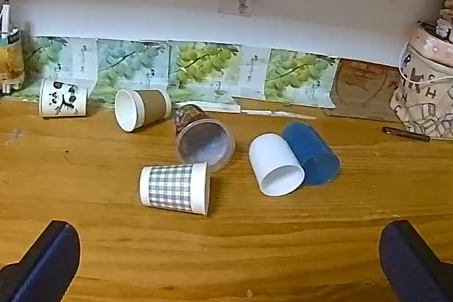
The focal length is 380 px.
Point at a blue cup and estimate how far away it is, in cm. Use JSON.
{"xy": [312, 151], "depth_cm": 54.1}
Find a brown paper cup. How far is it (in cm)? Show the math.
Location: (141, 109)
Endpoints: (142, 89), (142, 127)
Apparent size = 127 - 89 = 38 px
Actual size ≈ 6.5 cm
Depth = focal length · actual size / apparent size = 380 · 6.5 / 38 = 65.0 cm
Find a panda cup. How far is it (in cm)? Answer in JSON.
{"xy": [64, 98], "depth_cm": 61.4}
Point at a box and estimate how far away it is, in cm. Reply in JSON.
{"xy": [447, 83], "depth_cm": 66.7}
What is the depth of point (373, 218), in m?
0.51
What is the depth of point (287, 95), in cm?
81.8
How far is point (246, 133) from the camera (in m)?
0.67
